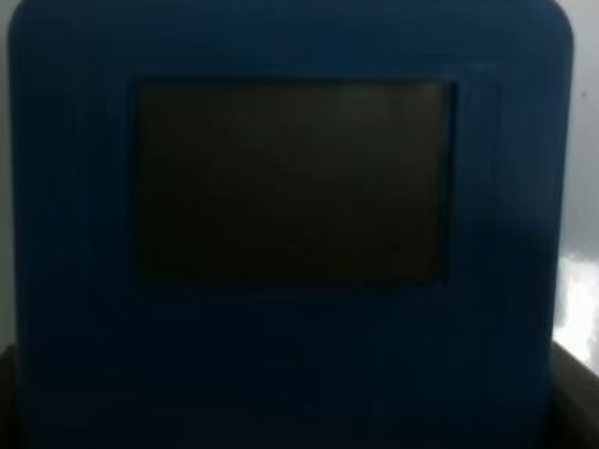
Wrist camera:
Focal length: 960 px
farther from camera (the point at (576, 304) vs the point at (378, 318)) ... The point at (576, 304)
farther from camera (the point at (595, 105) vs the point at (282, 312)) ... The point at (595, 105)
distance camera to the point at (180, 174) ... 102 mm
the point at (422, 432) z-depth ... 110 mm
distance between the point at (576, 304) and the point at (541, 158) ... 50 mm
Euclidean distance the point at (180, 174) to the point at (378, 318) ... 27 mm
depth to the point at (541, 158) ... 106 mm
